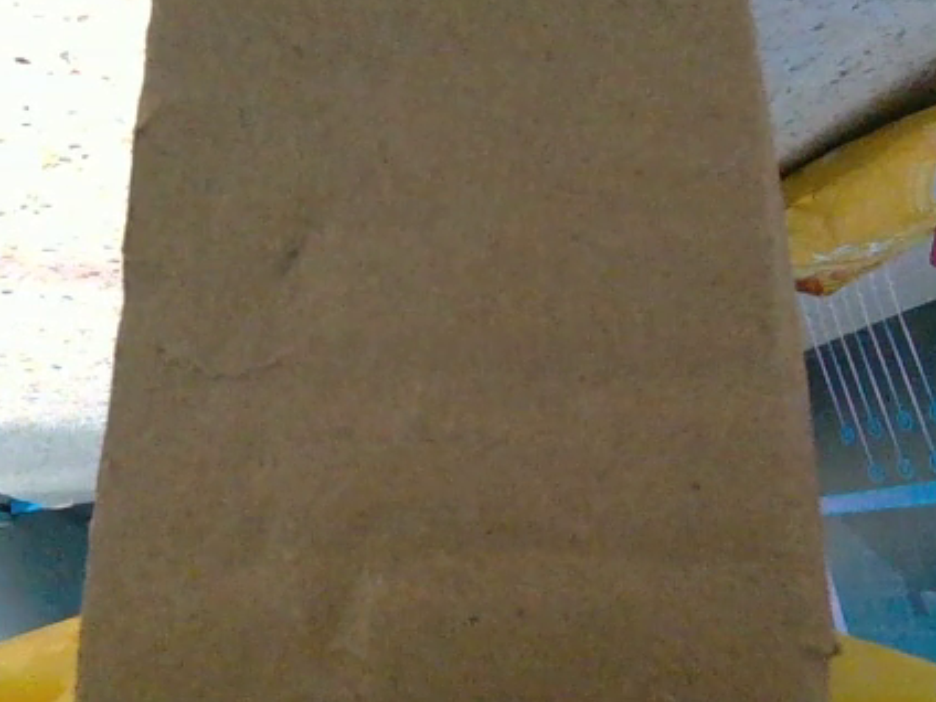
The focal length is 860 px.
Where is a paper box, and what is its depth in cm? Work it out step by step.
Location: (435, 347)
Opposite edges: (122, 322), (798, 322)
Size in the image = 798 − 122 = 676 px
Actual size ≈ 4.7 cm
Distance = focal length × actual size ÷ size in the image = 860 × 4.7 ÷ 676 = 6.0 cm
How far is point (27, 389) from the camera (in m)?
0.339
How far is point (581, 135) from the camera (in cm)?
6.2
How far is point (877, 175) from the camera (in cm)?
24.0
